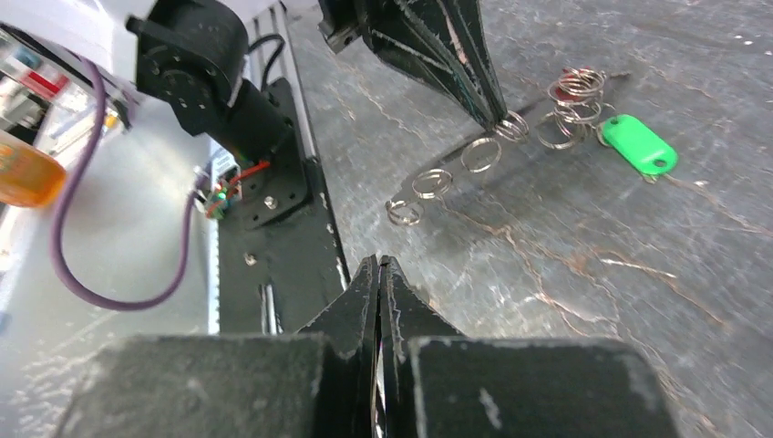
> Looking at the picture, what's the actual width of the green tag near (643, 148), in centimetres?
2.1 centimetres.
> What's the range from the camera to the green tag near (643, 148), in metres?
0.224 metres.
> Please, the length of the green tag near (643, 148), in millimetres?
47 millimetres.
